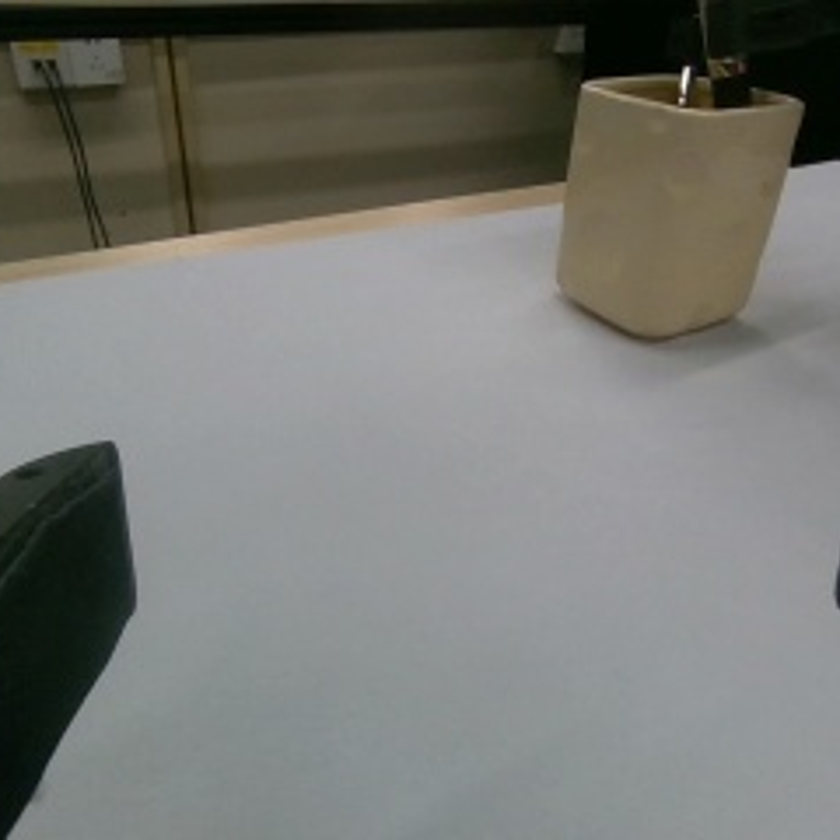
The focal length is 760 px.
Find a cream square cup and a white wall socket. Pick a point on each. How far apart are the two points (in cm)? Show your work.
Cream square cup: pixel (673, 183), depth ~ 32.2 cm
White wall socket: pixel (85, 61), depth ~ 126.9 cm
Gap across the image ~ 82.6 cm
Depth gap = 126.9 - 32.2 = 94.7 cm
Total distance = sqrt(gap across the image**2 + depth gap**2) = sqrt(82.6**2 + 94.7**2) = 125.7 cm
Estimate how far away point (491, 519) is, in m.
0.255
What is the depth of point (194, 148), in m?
1.466
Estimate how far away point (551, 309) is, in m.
0.394
